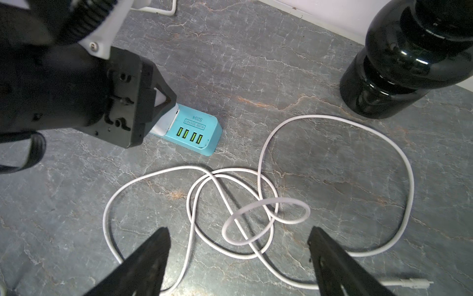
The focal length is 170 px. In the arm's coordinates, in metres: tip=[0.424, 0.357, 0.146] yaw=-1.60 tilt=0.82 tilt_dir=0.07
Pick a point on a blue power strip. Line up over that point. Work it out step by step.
Blue power strip: pixel (194, 132)
Going straight down, the gripper lands at: (247, 223)
Gap right in the image: about -0.068 m
Gap up in the image: about 0.105 m
Image right, in the arm's axes = (cos(yaw), sin(yaw)) = (cos(-1.60), sin(-1.60)) = (-0.029, -1.000)
Image up, in the arm's axes = (-sin(yaw), cos(yaw)) = (1.000, -0.029)
Move = gap right * image right + gap up * image up = -0.068 * (-0.029, -1.000) + 0.105 * (1.000, -0.029) = (0.107, 0.065) m
Target = tip + move = (0.424, 0.357) + (0.107, 0.065) = (0.531, 0.422) m
Distance to move = sqrt(0.107^2 + 0.065^2) = 0.125 m
Lined up already (within 0.02 m)? 0.125 >= 0.02, so no
